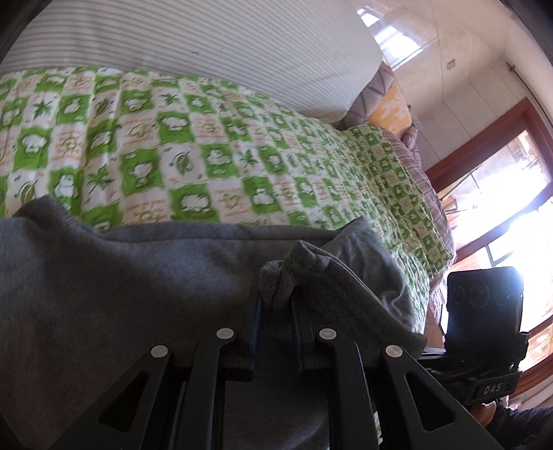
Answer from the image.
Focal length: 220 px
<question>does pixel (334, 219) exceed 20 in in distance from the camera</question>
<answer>No</answer>
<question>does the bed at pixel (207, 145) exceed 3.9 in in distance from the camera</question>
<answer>Yes</answer>
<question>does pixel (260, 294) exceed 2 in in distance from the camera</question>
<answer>Yes</answer>
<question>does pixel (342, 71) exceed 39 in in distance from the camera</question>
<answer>No</answer>
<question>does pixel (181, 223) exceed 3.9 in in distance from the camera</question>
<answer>Yes</answer>
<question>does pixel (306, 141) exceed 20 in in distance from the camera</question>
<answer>No</answer>
